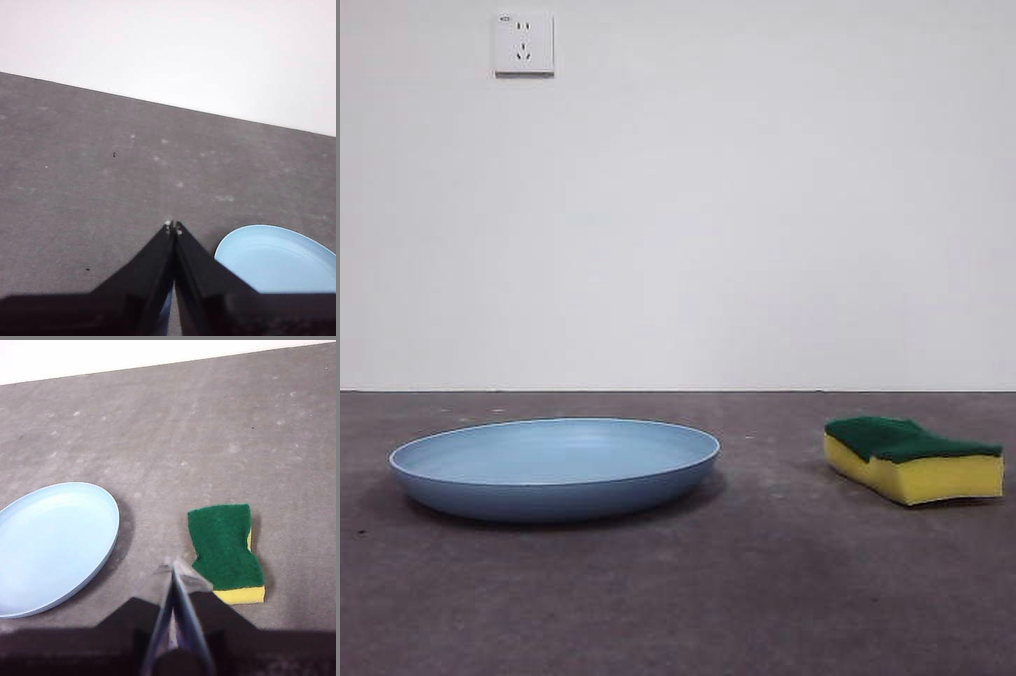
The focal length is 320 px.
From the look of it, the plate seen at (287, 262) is 425 millimetres from the camera.
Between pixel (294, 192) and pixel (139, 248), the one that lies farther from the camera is pixel (294, 192).
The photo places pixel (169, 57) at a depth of 737 millimetres.
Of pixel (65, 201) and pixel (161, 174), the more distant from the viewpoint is pixel (161, 174).
